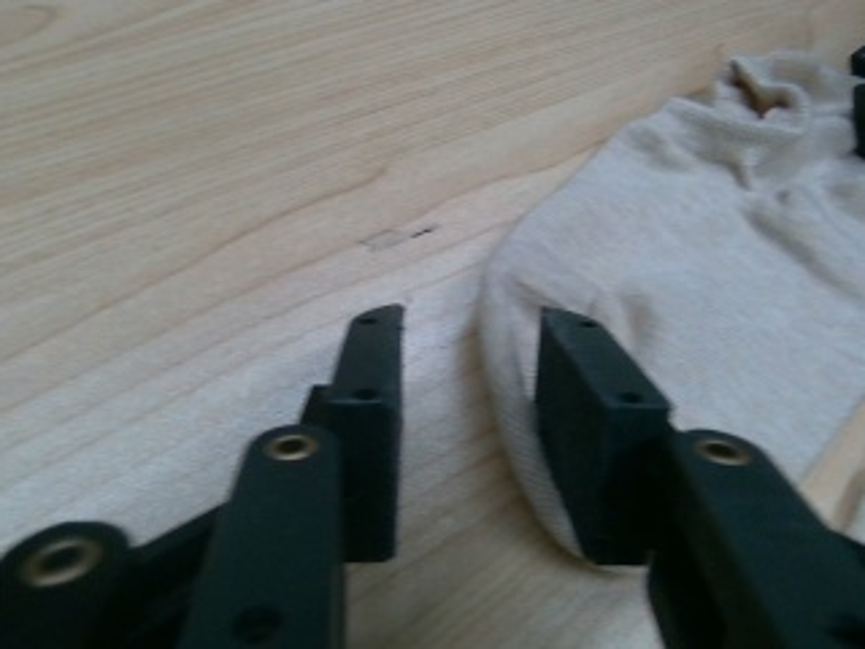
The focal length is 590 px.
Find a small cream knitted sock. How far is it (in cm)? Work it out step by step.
Location: (742, 244)
Opposite edges: (573, 177), (829, 433)
Apparent size = √((829 - 573)² + (433 - 177)²) = 362 px
Real size ≈ 8.0 cm
Distance = focal length × real size / apparent size = 590 × 8.0 / 362 = 13.0 cm
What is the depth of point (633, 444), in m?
0.07
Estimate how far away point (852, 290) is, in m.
0.13
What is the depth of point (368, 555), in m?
0.08
